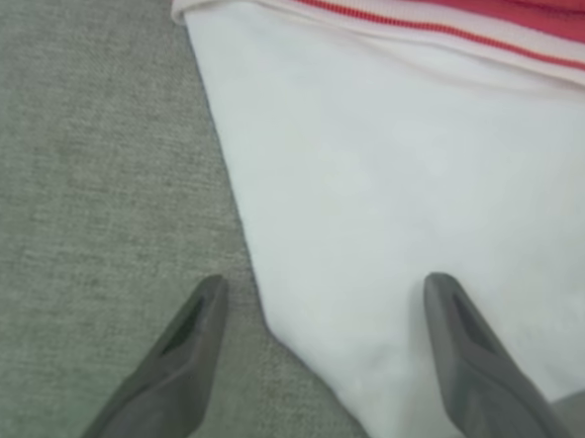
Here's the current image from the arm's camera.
<question>What's the range from the camera to the white sleeve seen at x=480, y=196, in cm?</question>
<answer>11.9</answer>
<question>Compute the depth of pixel x=56, y=343 in camera coordinates. Use cm.</question>
<answer>10.0</answer>
<question>is pixel x=470, y=88 closer than 9 centimeters to the camera
Answer yes or no.</question>
<answer>No</answer>
<question>How far is pixel x=53, y=400 from where the picture was taken, in cm?</question>
<answer>9.6</answer>
<question>How far off is pixel x=229, y=240 from whoever took this picture, in cm?</question>
<answer>11.3</answer>
<question>How far does the camera sit from pixel x=572, y=199, in cm?</question>
<answer>11.9</answer>
<question>If I'm looking through this camera, how far away is pixel x=343, y=123, in cm?</question>
<answer>12.4</answer>
<question>At what distance from the camera does pixel x=272, y=155 appear, in cm?</question>
<answer>12.0</answer>
